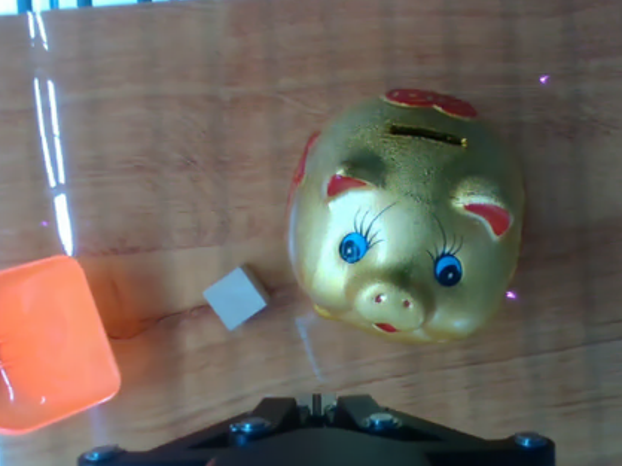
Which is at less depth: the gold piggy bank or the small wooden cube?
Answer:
The gold piggy bank is closer to the camera.
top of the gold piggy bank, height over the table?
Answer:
Its top is 0.145 metres up.
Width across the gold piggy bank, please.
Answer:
Probably around 0.119 metres.
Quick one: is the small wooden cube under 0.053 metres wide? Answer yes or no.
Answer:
yes
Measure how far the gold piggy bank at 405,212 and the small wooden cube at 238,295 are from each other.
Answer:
Looks like 0.157 metres.
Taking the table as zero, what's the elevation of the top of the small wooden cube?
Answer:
Its top is 0.027 metres up.
